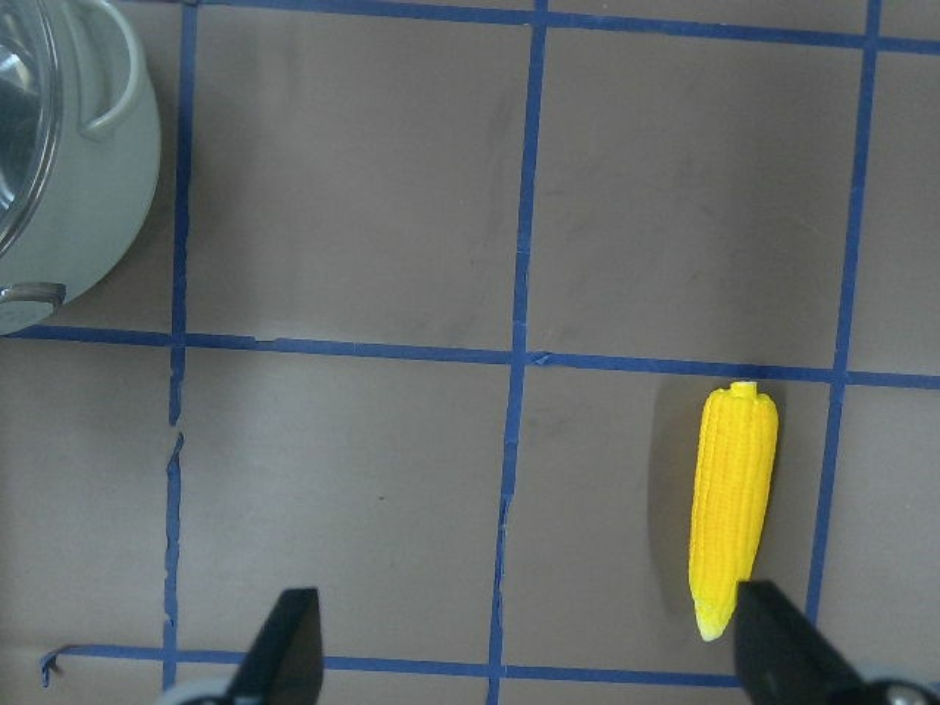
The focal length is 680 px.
[request] Ranked by vertical place in the image, with rank 1 nearest the top edge, which of the corn or the lid has the higher-numbered rank? Answer in JSON.
[reply] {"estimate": "the corn"}
[request] Looking from the camera, where would a wedge on the lid stop it from drifting sideways into the corn, left or right? Answer in JSON.
[reply] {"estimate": "right"}
[request] To spot the corn near the beginning of an edge-to-edge sweep of the photo, should the sweep begin at the right or left edge? Answer in JSON.
[reply] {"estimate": "right"}
[request] If a waterline drawn on the image rose steadily from its bottom edge, which of the lid or the corn would it reach last? Answer in JSON.
[reply] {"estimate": "the lid"}
[request] In the camera image, with column numbers increasing rightward, does the lid have a larger or smaller column number than the gripper? Answer in JSON.
[reply] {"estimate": "smaller"}
